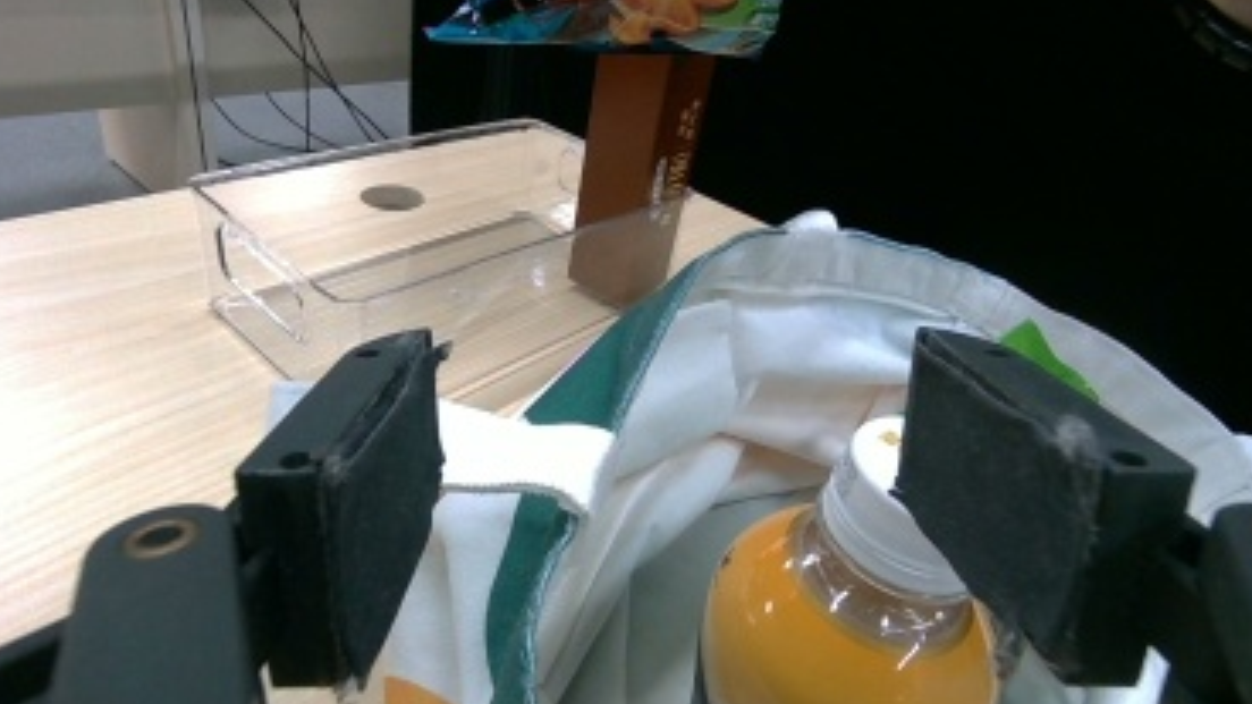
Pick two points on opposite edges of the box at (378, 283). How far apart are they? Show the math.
Physical size ≈ 20.0 cm
Edge pixels: (216, 311), (568, 252)
Apparent size = √((568 − 216)² + (311 − 252)²) = 357 px
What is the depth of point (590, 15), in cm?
29.6
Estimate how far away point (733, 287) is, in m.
0.294
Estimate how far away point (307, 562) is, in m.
0.067
